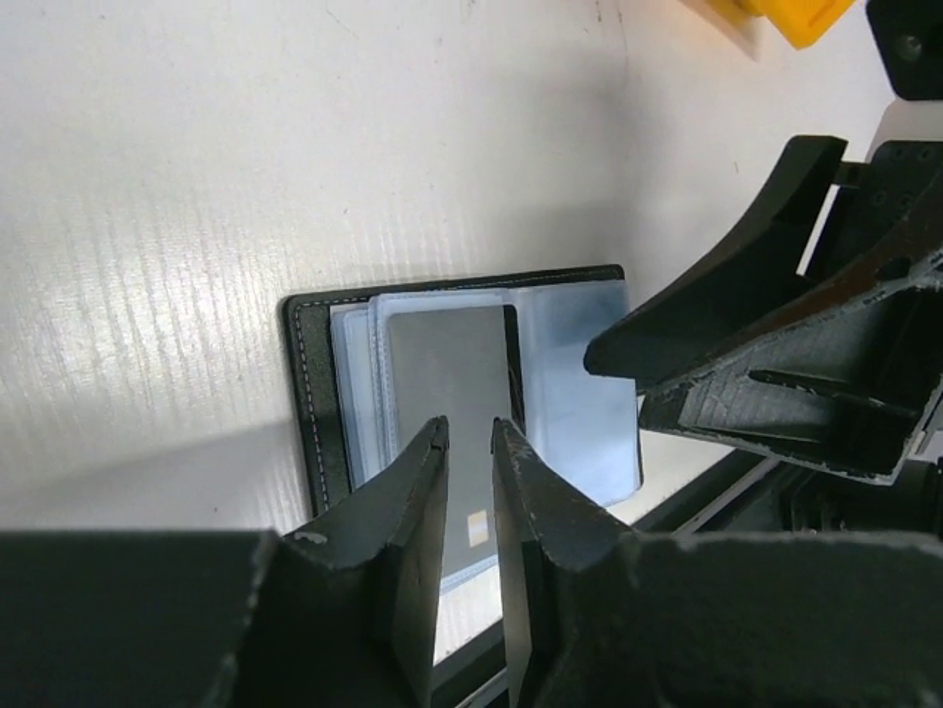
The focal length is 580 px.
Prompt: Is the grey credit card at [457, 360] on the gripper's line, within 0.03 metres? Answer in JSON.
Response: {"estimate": true}

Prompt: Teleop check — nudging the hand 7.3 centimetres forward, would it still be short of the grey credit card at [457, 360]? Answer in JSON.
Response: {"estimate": false}

